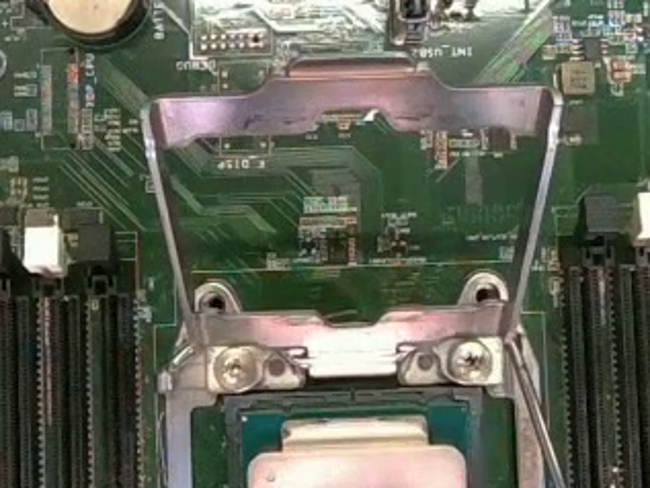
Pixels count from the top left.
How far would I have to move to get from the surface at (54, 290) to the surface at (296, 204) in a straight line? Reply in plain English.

Around 2.0 inches.

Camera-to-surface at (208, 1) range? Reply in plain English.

Depth: 6.7 inches.

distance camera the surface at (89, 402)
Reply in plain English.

The depth is 6.5 inches.

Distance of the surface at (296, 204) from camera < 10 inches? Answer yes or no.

Yes.

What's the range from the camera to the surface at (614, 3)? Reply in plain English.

Roughly 6.7 inches.

